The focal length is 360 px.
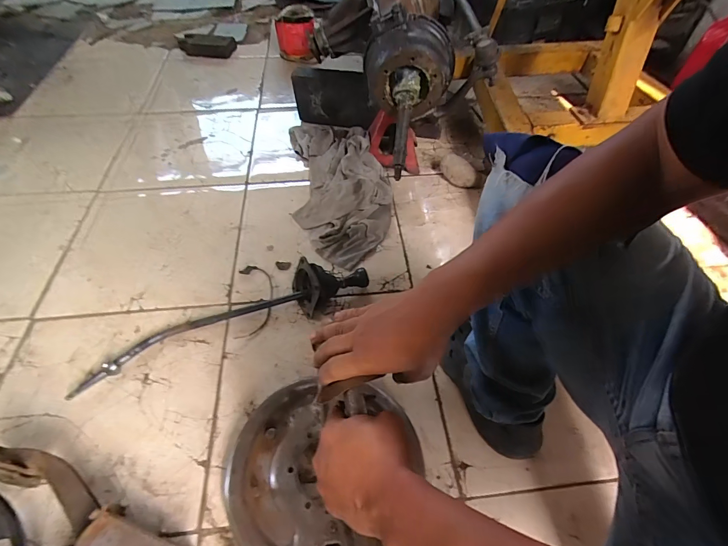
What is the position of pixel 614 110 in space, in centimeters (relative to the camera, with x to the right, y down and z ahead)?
(58.7, -38.2, 85.4)

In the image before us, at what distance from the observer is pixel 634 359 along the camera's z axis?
35.7cm

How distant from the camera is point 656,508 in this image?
28.9 cm

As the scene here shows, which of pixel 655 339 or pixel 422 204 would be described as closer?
pixel 655 339

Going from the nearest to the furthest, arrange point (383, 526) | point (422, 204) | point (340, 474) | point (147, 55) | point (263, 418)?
point (383, 526) < point (340, 474) < point (263, 418) < point (422, 204) < point (147, 55)

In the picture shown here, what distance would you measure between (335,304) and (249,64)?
108.0 centimetres

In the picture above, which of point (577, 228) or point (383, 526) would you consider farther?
point (577, 228)

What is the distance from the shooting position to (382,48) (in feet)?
2.297

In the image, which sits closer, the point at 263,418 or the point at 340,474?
the point at 340,474

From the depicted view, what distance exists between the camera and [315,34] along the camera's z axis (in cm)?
98.7

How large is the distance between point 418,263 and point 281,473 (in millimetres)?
511

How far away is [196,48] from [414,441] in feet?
4.954

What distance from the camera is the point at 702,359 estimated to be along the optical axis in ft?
1.150

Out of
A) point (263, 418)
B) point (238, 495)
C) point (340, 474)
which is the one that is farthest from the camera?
point (263, 418)

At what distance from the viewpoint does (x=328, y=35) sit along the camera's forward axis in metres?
1.004

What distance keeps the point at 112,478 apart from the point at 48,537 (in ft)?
0.315

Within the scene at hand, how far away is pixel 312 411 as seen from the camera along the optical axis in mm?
633

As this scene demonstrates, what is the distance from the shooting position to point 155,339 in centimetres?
70.4

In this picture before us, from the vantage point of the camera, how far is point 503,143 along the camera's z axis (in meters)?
0.414

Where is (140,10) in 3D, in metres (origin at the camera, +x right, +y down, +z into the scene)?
(-0.947, -1.110, 1.544)

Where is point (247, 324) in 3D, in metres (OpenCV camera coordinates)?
(-0.238, 0.106, 0.748)

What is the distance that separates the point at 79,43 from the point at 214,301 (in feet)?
4.240

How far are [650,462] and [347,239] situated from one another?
0.682 meters
